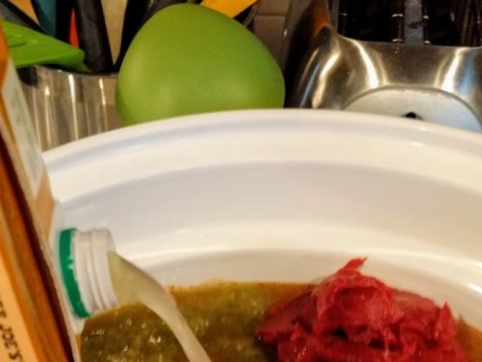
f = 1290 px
**I'd like the distance from the camera to the green egg-shaped utensil located at (196,69). Measure in mm. Just the number.**
811

**Estimate depth: the stainless steel toaster. Measure in mm. Just the number.**
834

**Looking at this photo, what's the depth of the spot at pixel (83,120), in mm? Just the number.**
892

**Which is at a greater distance from the camera, the spot at pixel (422,329) or the spot at pixel (31,291)?**
spot at pixel (422,329)

**camera to the spot at pixel (78,207) distance pls
Measure in mm. Just the number.**
792

